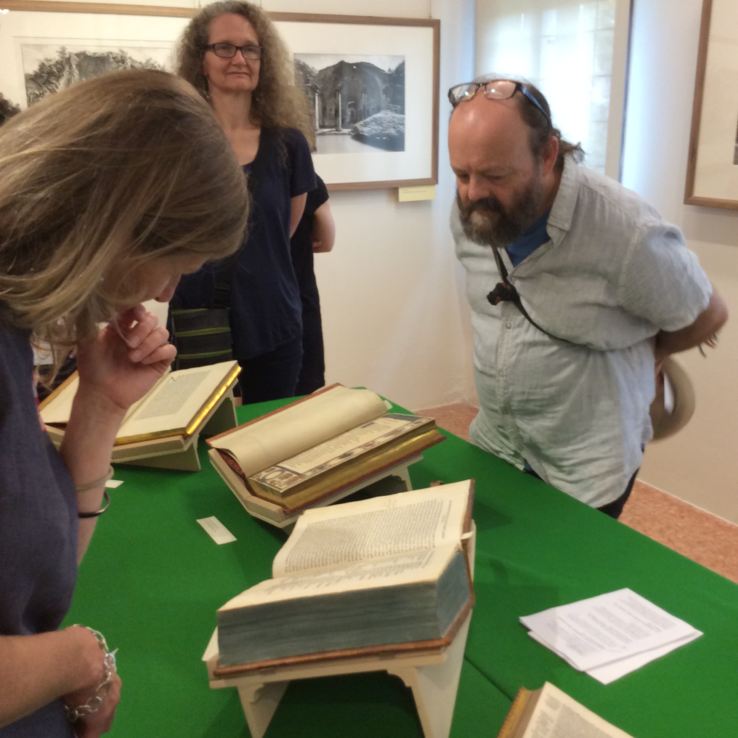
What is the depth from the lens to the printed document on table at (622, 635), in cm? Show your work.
Opposite edges: (520, 618), (701, 633)
Real span across the view ≈ 23.2 cm
Span in pixels = √((701 − 520)² + (633 − 618)²) = 182 px
Focal length ≈ 720 px
Distance from the camera = focal length × real span / span in pixels = 720 × 23.2 / 182 = 91.8 cm
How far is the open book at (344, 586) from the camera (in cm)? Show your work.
Opposite edges: (216, 612), (468, 574)
Real span across the view ≈ 26.7 cm
Span in pixels = √((468 − 216)² + (612 − 574)²) = 255 px
Distance from the camera = focal length × real span / span in pixels = 720 × 26.7 / 255 = 75.4 cm
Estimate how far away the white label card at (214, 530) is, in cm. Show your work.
Opposite edges: (196, 520), (236, 540)
Real span across the view ≈ 7.7 cm
Span in pixels = √((236 − 196)² + (540 − 520)²) = 45 px
Distance from the camera = focal length × real span / span in pixels = 720 × 7.7 / 45 = 123.2 cm
